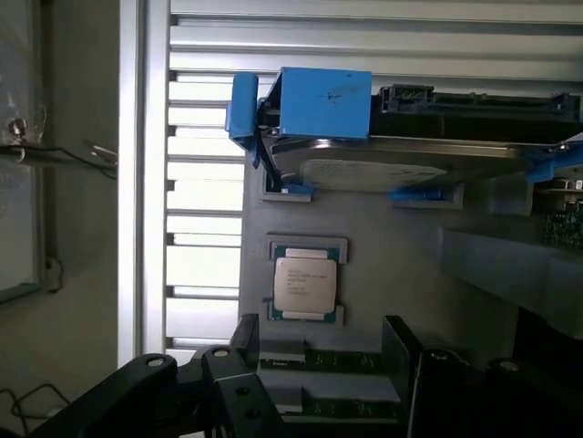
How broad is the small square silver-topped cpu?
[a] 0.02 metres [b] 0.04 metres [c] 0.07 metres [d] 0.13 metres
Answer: b
